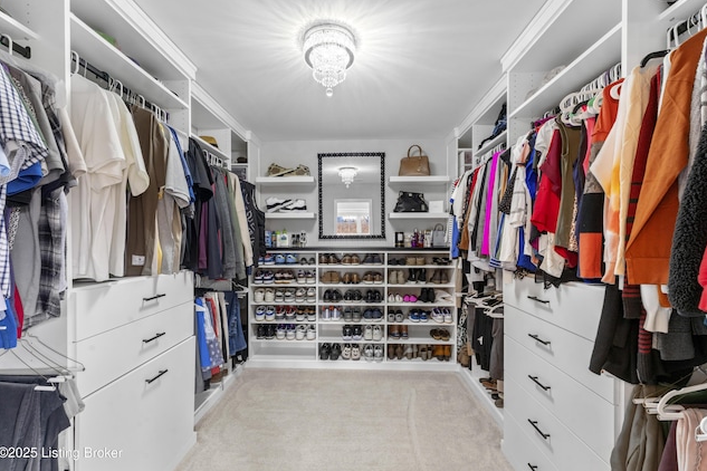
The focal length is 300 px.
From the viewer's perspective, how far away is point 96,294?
1159 millimetres

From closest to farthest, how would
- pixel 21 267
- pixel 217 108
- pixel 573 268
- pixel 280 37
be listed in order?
pixel 21 267 → pixel 573 268 → pixel 280 37 → pixel 217 108

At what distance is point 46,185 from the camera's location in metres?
0.90

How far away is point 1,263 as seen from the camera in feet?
2.47

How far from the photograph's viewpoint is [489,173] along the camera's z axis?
1.79 m

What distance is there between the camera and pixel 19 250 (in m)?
0.86

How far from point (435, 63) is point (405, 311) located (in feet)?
7.63

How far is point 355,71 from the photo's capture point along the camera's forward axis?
1910 mm

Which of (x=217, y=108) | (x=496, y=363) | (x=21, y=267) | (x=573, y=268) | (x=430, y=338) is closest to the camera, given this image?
(x=21, y=267)

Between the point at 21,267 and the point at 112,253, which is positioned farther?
the point at 112,253

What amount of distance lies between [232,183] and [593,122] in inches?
81.0

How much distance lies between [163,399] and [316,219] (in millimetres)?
2124

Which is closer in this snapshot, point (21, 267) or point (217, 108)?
point (21, 267)

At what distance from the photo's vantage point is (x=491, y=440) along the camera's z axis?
1.88 meters

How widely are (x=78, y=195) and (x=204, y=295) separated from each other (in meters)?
1.15

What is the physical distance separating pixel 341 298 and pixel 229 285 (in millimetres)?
1249

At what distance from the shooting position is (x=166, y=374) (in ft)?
5.11

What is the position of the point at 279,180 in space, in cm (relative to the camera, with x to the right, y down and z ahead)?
(-74, -55, 304)

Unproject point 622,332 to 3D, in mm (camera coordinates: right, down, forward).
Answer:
(784, 281, 880)

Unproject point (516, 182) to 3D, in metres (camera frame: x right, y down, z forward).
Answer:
(0.76, -0.25, 1.41)

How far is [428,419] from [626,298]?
1.71 m

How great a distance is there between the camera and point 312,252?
3.14m

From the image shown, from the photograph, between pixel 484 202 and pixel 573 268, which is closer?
pixel 573 268
